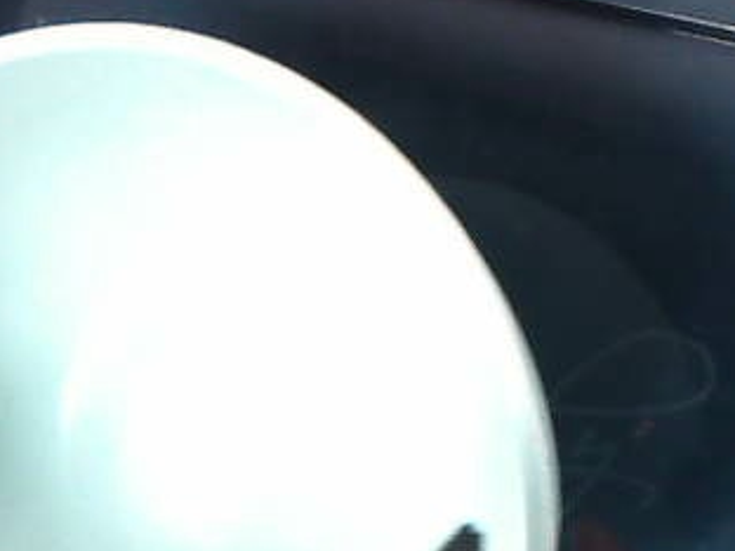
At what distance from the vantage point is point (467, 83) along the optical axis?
0.574 feet

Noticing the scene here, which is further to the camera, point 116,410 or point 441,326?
point 116,410

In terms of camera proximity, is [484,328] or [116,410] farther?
[116,410]

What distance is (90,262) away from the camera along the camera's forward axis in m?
0.172

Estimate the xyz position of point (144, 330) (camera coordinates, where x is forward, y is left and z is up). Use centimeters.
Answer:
(17.8, 3.5, -0.9)

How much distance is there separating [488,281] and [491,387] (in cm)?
1.1

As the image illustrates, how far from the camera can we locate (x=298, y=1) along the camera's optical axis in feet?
0.618

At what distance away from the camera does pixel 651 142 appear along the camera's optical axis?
162mm

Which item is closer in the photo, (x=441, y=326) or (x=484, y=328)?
(x=484, y=328)

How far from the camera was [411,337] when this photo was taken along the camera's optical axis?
158 mm

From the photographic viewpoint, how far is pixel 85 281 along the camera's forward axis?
0.174 metres

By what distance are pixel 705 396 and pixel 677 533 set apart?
2.1 cm

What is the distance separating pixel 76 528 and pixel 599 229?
0.315 feet

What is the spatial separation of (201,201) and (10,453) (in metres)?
0.052

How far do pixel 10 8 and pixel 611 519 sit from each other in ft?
0.475

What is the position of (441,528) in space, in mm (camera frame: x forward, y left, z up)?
(155, -11, -37)

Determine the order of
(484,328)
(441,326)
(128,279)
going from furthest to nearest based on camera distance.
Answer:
1. (128,279)
2. (441,326)
3. (484,328)

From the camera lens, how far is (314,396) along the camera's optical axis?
168mm

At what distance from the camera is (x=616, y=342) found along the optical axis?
0.529ft

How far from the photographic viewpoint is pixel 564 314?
0.165 metres

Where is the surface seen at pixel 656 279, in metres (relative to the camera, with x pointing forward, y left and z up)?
(0.160, -0.044, 0.000)

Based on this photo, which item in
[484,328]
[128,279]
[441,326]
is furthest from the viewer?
[128,279]

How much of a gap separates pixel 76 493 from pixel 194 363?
1.11 inches
